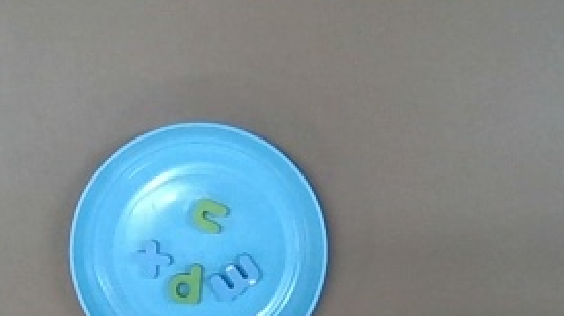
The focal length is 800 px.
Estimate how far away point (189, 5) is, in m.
0.633
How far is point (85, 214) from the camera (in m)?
0.619
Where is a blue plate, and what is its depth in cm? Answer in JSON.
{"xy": [197, 243], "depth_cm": 63.6}
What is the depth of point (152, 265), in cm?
63.5
